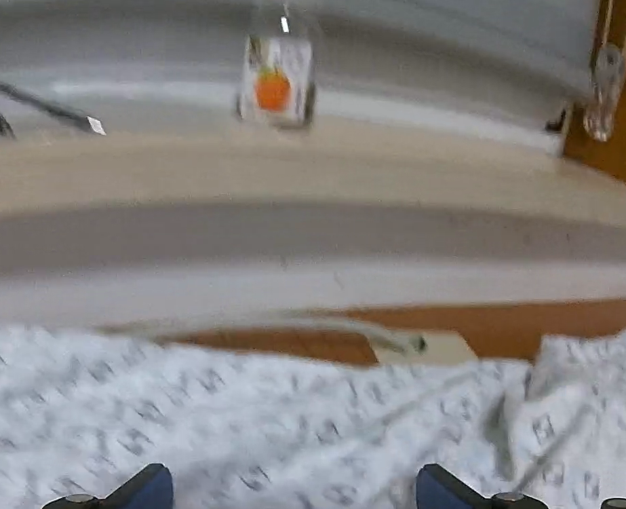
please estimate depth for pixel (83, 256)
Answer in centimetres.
25.2 centimetres

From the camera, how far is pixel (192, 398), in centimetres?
20.7 centimetres

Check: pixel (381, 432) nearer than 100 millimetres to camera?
nope

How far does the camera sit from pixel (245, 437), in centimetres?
18.9 centimetres

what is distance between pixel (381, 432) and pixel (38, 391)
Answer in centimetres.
15.1 centimetres

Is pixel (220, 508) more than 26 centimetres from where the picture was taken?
nope

